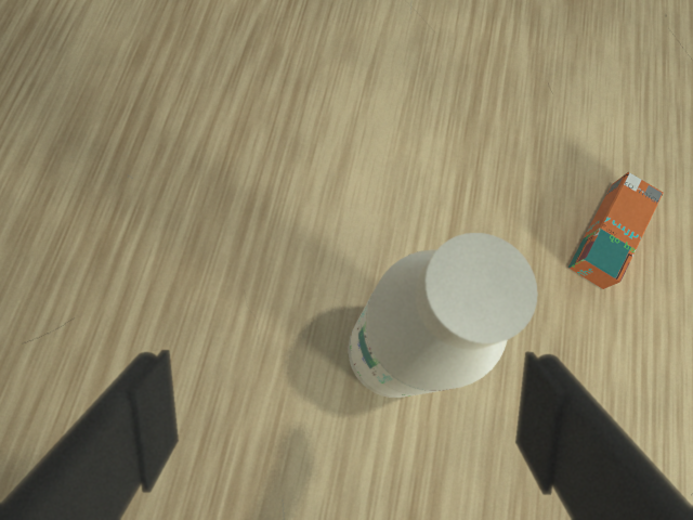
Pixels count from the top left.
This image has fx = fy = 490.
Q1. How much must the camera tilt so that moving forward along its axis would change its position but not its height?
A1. about 72°

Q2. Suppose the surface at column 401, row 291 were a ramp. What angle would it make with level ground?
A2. about 68°

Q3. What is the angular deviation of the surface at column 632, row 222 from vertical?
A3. about 90°

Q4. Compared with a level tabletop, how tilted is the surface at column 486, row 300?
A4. about 0°

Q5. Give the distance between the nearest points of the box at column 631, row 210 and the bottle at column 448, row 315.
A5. about 9 cm

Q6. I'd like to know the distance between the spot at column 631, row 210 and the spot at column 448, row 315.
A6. about 21 cm

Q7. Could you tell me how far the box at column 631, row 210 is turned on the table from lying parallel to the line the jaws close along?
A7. about 57°

